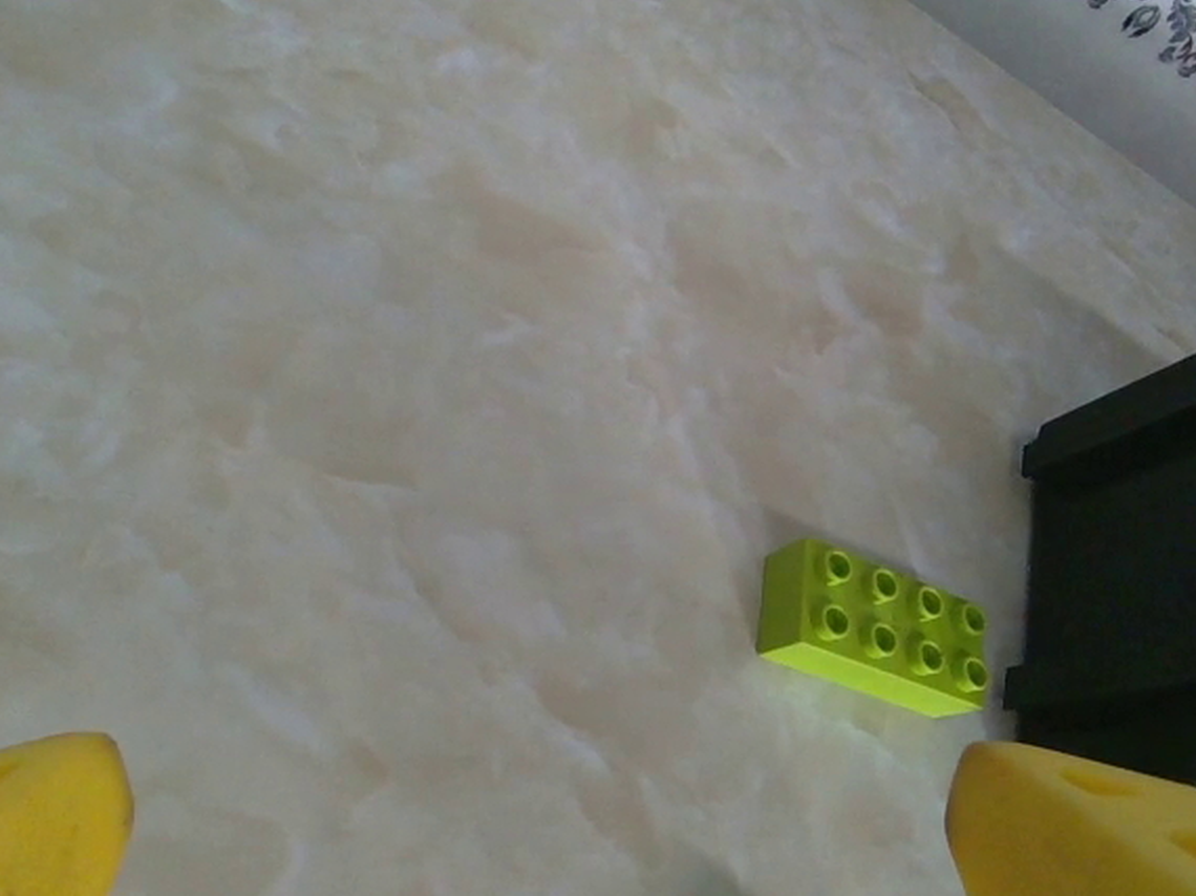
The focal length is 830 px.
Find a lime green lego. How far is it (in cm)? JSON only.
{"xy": [850, 620], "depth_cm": 21.9}
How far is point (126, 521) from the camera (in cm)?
18.4
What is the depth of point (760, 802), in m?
0.215
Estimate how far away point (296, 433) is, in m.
0.207
